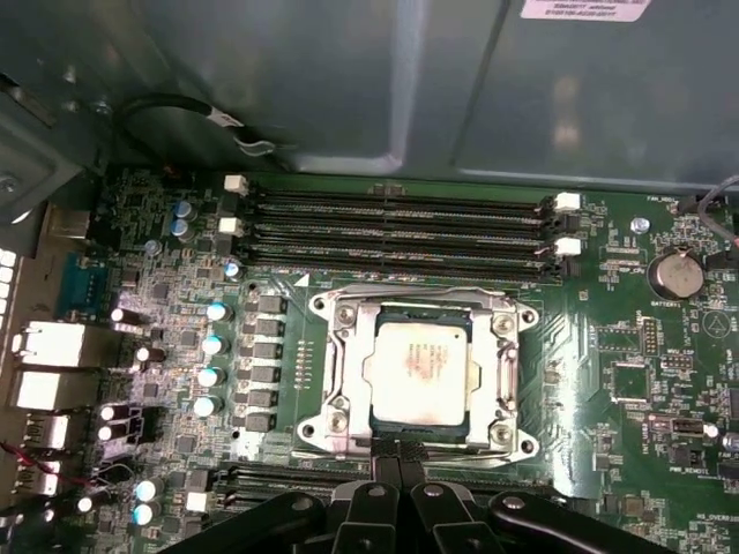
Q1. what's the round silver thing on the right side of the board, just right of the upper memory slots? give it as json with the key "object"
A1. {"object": "coin cell battery"}

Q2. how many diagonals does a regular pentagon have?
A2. a regular pentagon has five diagonals.

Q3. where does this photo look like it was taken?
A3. it's inside an open metal computer case, looking down at a green circuit board.

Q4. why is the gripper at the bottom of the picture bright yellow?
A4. it isn't yellow, the gripper at the bottom is black and grey.

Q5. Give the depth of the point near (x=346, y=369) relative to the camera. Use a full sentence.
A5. The point near (x=346, y=369) has a depth from the camera of 19.8 centimeters.

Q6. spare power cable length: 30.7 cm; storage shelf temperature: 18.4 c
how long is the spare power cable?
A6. the spare power cable is 30.7 cm long.

